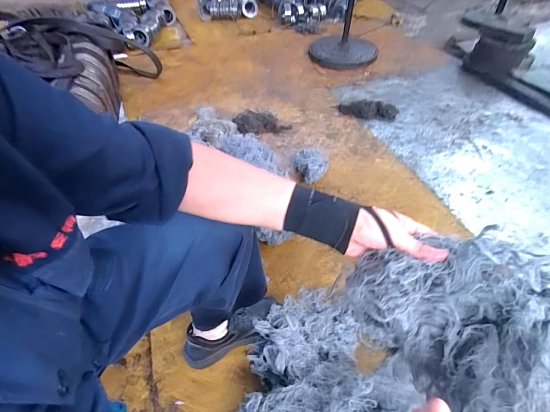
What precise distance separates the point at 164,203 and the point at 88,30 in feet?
5.966

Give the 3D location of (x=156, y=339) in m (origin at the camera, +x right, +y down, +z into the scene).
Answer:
(-0.311, 0.351, 0.807)

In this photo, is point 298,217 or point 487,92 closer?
point 298,217

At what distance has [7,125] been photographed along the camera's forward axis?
0.677ft

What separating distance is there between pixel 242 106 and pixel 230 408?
4.515ft

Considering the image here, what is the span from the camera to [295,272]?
3.146 ft

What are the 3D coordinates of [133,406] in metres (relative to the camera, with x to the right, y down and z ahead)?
(-0.329, 0.465, 0.703)

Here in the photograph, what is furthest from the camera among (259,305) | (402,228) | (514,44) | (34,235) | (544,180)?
(514,44)

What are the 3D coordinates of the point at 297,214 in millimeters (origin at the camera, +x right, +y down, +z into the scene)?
(27, 11, 386)

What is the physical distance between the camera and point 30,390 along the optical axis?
8.95 inches

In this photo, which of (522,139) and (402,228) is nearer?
(402,228)

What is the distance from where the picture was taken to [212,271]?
1.584 ft

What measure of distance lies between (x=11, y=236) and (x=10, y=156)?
0.055 metres

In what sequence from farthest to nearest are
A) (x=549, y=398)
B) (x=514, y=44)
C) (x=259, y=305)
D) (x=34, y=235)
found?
(x=514, y=44), (x=259, y=305), (x=549, y=398), (x=34, y=235)

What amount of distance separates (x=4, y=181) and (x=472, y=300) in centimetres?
41.3

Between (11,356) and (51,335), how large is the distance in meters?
0.043

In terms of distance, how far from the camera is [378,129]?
143.3 centimetres

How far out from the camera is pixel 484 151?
4.285 ft

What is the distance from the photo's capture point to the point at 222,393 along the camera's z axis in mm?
718

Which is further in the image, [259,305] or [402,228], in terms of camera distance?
[259,305]

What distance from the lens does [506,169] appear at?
1236mm

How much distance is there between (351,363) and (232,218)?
56.4 centimetres

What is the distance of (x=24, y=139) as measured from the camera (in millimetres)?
219
